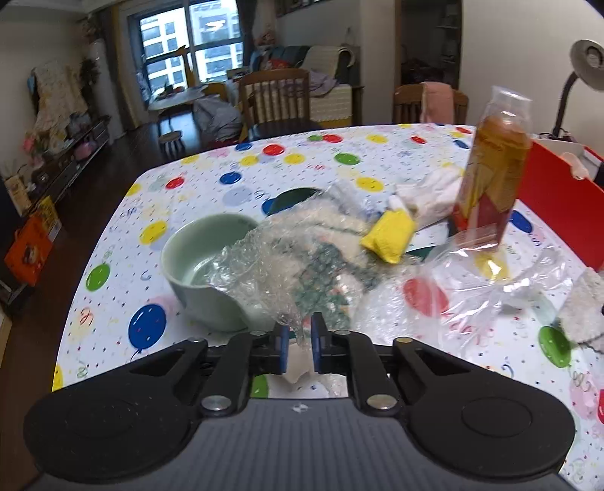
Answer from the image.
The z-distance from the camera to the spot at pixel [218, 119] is 2.108 m.
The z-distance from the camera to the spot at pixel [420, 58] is 2.705 m.
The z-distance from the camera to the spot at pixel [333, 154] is 0.476 m.
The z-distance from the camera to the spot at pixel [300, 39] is 2.545 m.
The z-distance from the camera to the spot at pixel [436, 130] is 0.574 m.
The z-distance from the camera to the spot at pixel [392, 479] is 0.035 m.
